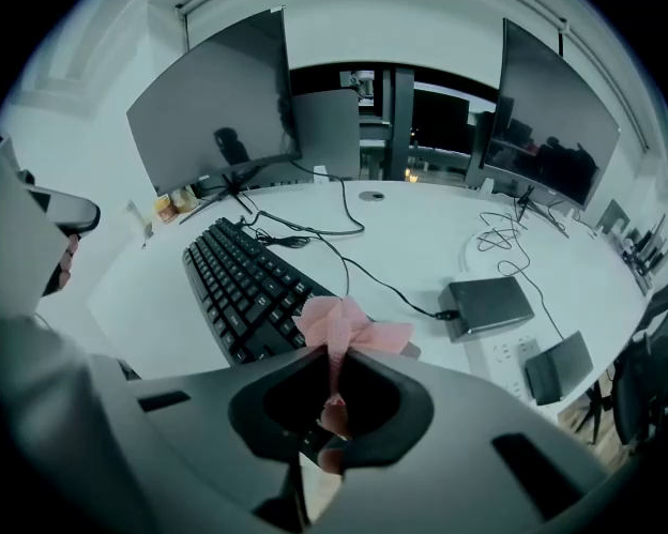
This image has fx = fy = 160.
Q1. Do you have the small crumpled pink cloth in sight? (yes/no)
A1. yes

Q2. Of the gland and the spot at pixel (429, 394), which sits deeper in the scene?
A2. no gland visible

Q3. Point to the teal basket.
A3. not in view

